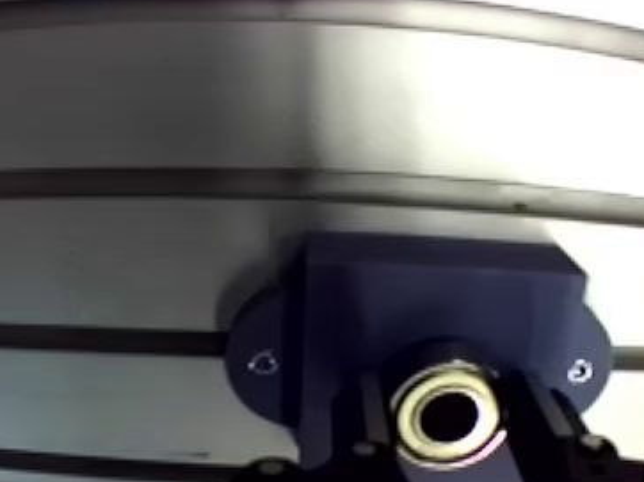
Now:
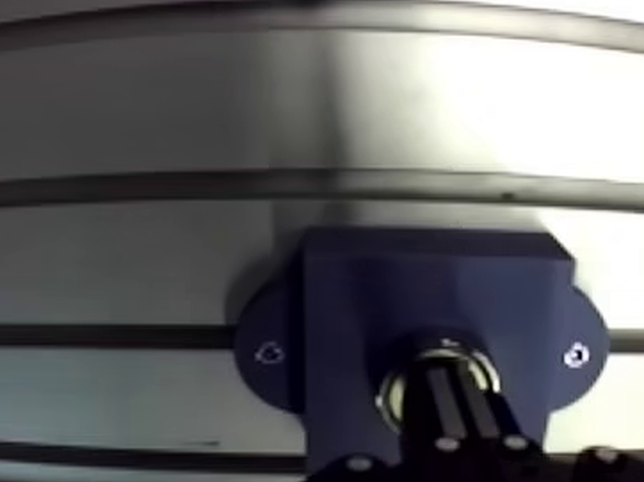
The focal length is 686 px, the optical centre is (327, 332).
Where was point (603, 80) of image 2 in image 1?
[622, 90]
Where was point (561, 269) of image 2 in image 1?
[573, 284]
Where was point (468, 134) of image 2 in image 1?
[481, 140]
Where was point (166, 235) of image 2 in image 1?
[157, 235]
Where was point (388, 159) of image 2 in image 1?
[398, 163]
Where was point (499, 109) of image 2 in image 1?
[514, 115]
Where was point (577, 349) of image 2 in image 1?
[580, 366]
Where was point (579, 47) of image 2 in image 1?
[599, 54]
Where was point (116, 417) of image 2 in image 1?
[97, 425]
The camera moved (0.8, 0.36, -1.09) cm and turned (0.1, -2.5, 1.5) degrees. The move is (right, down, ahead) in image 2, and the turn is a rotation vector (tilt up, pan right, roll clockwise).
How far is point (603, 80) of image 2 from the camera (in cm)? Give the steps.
Same point in image 1: (622, 90)
Lens distortion: too large to triangulate
Estimated depth ≈ 17.9 cm
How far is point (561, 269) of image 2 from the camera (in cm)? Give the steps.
Same point in image 1: (573, 284)
Lens distortion: too large to triangulate
Estimated depth ≈ 18.1 cm
